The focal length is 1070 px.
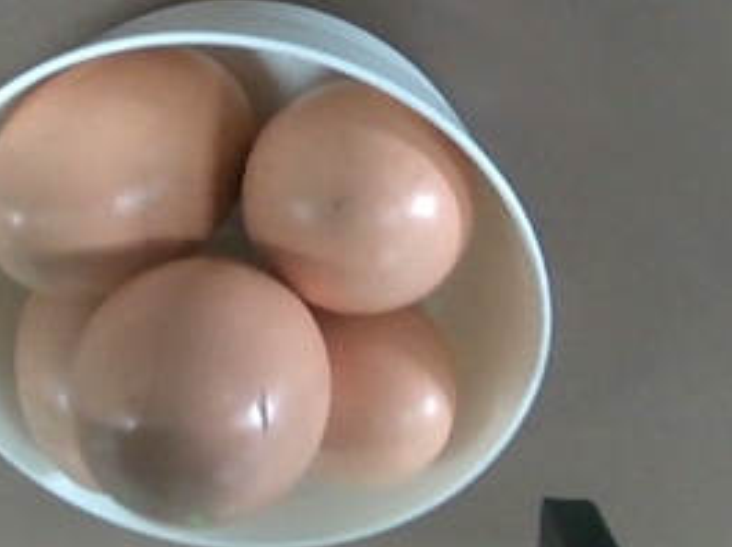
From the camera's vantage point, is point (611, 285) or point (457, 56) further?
point (611, 285)

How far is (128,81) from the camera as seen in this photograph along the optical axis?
18.0 centimetres

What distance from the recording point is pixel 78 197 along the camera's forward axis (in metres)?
0.180

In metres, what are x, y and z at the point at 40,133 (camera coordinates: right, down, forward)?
(-0.056, -0.024, 0.178)

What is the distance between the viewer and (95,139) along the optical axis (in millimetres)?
178

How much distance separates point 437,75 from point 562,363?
0.269 feet

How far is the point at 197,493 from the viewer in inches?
7.09

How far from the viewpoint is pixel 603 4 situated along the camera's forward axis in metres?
0.209

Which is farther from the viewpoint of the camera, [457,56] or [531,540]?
[531,540]

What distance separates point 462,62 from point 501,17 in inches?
0.48

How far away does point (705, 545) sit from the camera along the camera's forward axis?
29.7 cm

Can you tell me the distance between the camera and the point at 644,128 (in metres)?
0.225

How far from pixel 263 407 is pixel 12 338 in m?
0.073

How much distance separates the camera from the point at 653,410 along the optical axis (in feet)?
0.887

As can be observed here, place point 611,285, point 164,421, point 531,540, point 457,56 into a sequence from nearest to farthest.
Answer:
point 164,421 < point 457,56 < point 611,285 < point 531,540

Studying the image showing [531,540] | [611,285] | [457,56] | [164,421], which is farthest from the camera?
[531,540]

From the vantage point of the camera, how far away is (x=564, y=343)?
25.9cm

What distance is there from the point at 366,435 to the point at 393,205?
52 mm

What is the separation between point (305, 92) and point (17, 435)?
3.75 inches

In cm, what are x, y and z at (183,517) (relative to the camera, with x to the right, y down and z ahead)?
(-3.1, 4.1, 18.5)

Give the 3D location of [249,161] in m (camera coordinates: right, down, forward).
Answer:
(-0.021, -0.020, 0.189)

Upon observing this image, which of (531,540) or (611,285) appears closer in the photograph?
(611,285)

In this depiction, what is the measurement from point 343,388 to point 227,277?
4.2 cm
